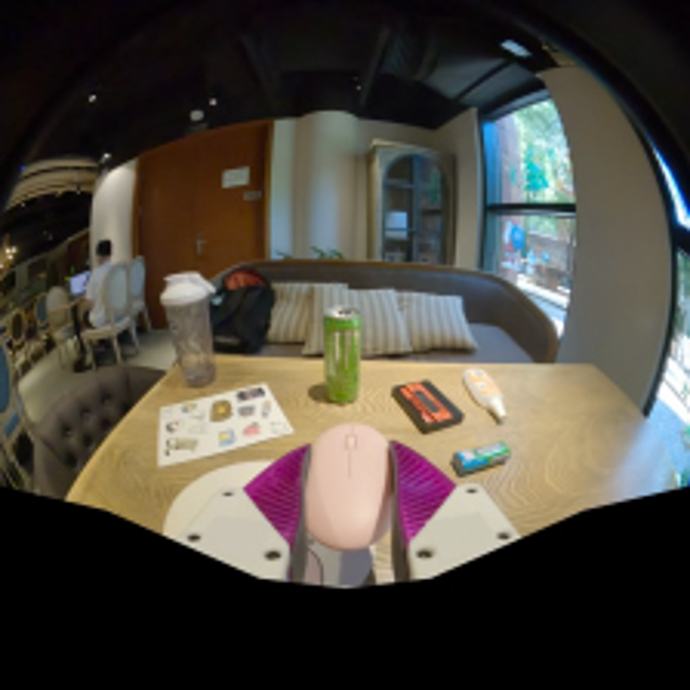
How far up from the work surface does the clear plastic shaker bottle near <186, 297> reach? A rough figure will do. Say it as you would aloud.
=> Twenty centimetres.
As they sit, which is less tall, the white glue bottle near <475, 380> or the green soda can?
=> The white glue bottle.
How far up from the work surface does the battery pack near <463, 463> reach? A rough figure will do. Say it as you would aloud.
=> Two centimetres.
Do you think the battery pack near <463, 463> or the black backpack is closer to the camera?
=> The battery pack.
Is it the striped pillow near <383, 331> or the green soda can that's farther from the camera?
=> The striped pillow.
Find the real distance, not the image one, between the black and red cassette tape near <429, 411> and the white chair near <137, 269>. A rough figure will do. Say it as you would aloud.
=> Three hundred twenty-four centimetres.
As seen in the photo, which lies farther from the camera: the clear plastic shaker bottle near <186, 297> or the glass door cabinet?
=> The glass door cabinet.
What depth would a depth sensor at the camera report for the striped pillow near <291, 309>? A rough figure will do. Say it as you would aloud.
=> One hundred thirty-one centimetres.
